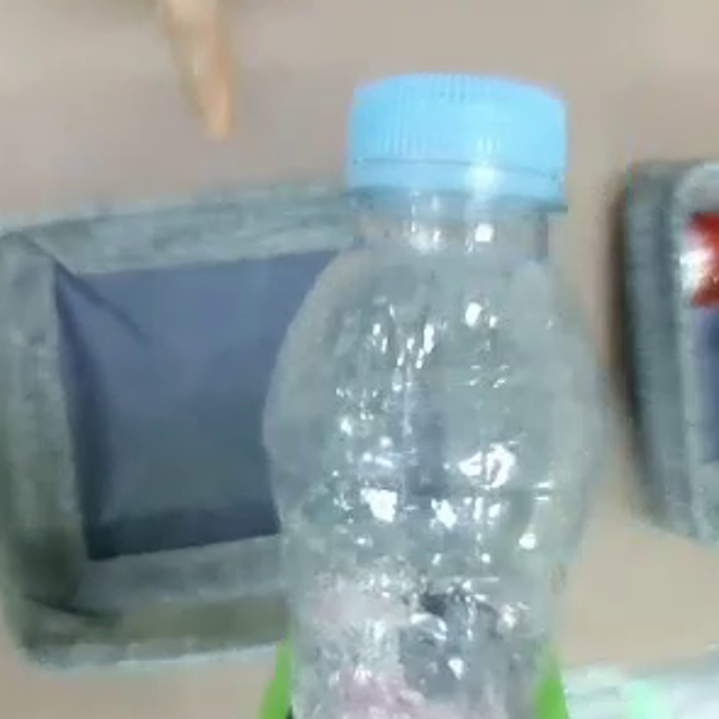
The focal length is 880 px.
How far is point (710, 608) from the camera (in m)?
0.58
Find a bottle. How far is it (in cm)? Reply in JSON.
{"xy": [437, 403], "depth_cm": 10.6}
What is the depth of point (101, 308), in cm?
44.5
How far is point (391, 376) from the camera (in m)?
0.11
